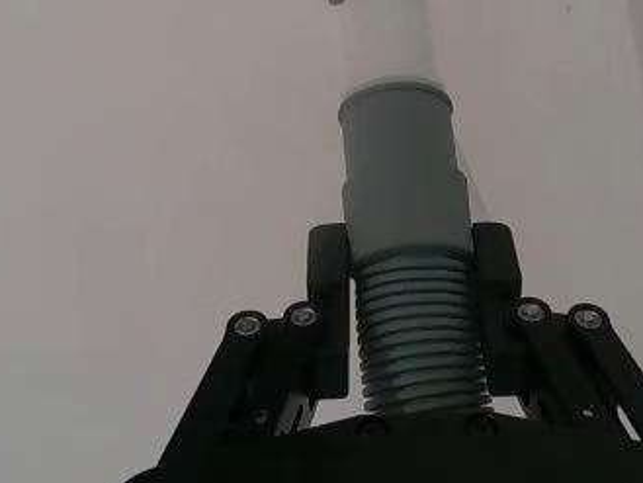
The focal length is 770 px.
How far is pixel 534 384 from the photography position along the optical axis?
144 millimetres

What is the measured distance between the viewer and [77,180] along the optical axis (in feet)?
1.298

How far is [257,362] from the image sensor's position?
0.480 ft

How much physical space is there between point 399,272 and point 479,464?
5.4cm

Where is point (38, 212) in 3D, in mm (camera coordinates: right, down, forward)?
(-143, -16, 402)

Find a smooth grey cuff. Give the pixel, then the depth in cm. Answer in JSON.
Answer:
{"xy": [405, 165], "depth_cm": 15.9}

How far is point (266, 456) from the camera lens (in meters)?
0.111

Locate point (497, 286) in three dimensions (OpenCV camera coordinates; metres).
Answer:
(0.035, 0.009, 0.153)

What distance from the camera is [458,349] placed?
0.493 feet

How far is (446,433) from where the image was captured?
0.367 feet

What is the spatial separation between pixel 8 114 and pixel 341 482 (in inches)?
13.81

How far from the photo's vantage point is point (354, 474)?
0.351 feet

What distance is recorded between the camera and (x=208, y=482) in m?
0.109

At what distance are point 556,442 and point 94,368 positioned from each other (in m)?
0.327

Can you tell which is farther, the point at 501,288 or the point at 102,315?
the point at 102,315

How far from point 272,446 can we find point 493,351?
5.3 centimetres

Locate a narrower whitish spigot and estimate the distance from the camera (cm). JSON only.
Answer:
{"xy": [389, 38], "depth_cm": 16.2}
